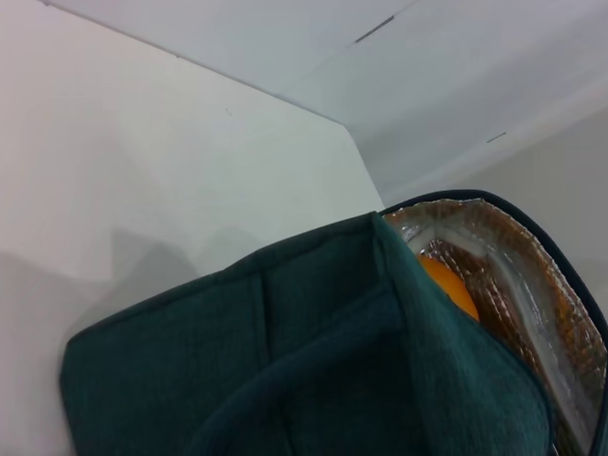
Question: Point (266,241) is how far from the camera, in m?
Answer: It's 0.497 m away.

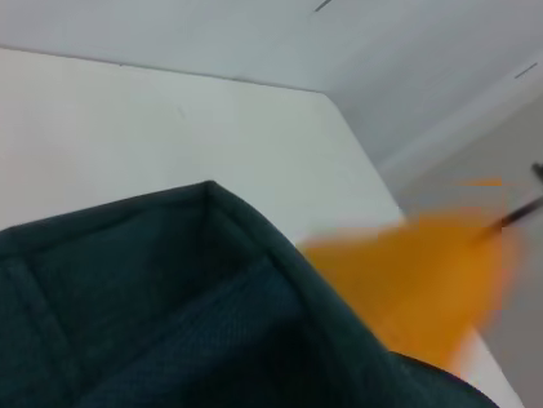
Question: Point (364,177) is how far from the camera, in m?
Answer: It's 0.862 m away.

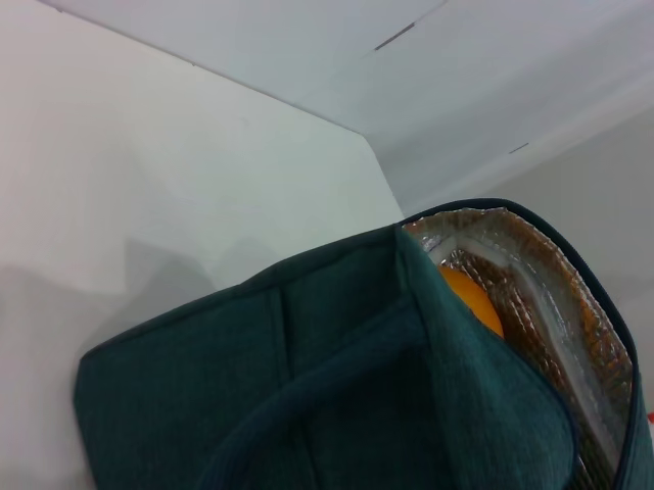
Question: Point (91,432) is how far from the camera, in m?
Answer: It's 0.257 m away.

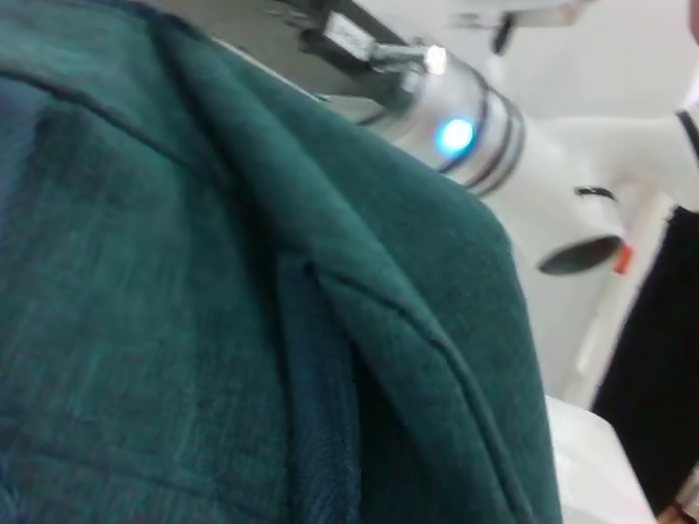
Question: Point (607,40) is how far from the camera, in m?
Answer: It's 1.502 m away.

